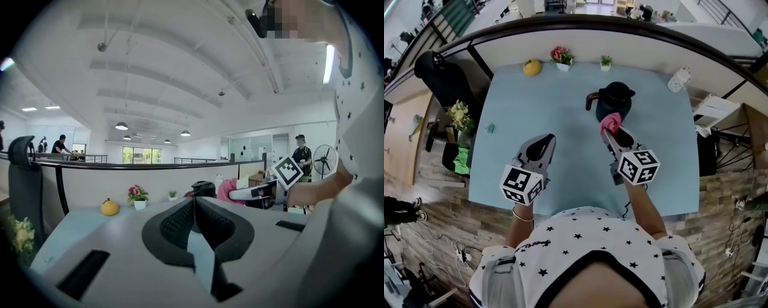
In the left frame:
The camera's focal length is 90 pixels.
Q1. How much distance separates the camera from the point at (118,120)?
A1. 4390 millimeters

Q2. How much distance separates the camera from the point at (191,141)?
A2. 5948 millimeters

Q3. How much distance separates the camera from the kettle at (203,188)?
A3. 347 millimeters

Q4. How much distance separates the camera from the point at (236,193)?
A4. 205 millimeters

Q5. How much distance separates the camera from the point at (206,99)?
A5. 3667 millimeters

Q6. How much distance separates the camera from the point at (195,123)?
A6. 5823 millimeters

